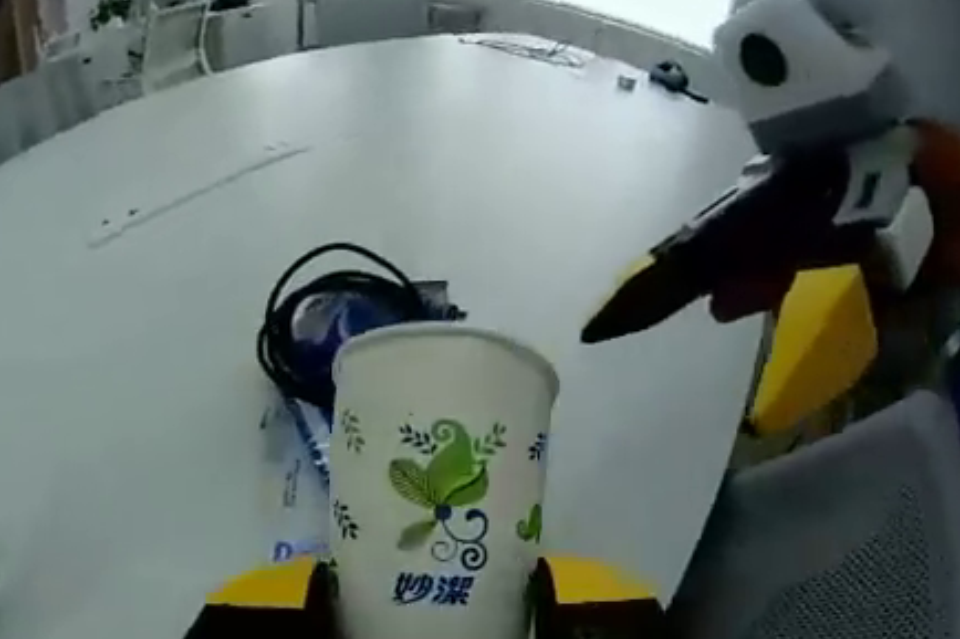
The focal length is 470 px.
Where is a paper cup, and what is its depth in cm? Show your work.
Location: (445, 405)
Opposite edges: (332, 485), (540, 497)
Apparent size = sqrt((540 - 332)^2 + (497 - 485)^2) = 208 px
True size ≈ 5.1 cm
Distance from the camera = focal length * true size / apparent size = 470 * 5.1 / 208 = 11.5 cm
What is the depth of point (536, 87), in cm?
89.4
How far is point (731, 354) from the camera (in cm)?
34.9
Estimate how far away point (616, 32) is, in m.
1.82
